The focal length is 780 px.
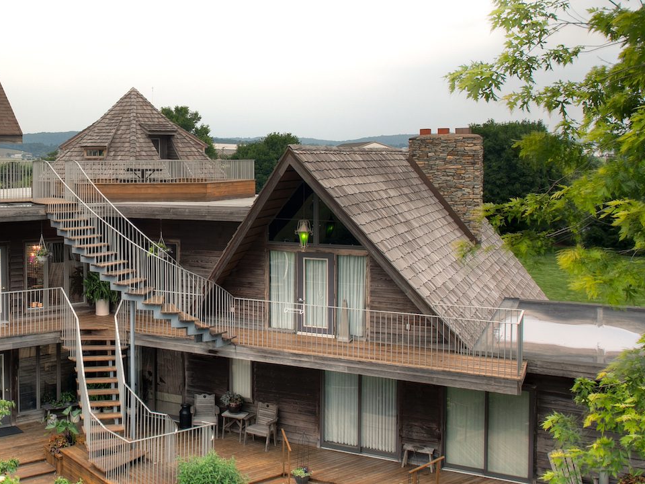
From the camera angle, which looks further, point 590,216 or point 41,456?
point 41,456

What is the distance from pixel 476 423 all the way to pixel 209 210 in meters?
7.88

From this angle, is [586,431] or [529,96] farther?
[586,431]

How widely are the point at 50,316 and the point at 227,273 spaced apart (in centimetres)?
549

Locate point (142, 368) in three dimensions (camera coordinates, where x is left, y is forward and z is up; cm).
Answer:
(461, 2010, -323)

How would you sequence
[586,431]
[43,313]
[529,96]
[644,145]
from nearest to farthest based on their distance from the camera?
1. [644,145]
2. [529,96]
3. [586,431]
4. [43,313]

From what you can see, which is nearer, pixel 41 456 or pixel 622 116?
pixel 622 116

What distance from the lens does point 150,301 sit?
53.8 feet

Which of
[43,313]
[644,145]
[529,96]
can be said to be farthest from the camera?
[43,313]

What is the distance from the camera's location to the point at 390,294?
1613cm

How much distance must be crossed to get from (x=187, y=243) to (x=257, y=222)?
162 inches

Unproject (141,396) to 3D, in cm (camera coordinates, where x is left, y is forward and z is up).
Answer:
(459, 1989, -393)

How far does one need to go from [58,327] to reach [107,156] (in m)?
9.16

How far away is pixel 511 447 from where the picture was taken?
609 inches

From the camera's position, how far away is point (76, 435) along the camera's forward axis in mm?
16929

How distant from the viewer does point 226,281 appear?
17.7m

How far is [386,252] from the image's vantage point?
15214 mm

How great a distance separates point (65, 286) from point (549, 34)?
14.3m

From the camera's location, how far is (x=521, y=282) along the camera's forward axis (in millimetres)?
22086

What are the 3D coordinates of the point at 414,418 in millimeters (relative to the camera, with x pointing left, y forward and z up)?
(-1907, 16273, -3666)

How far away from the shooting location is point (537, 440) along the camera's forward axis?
15.2m

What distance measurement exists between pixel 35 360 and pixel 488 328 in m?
11.3

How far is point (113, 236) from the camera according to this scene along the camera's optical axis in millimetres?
17645
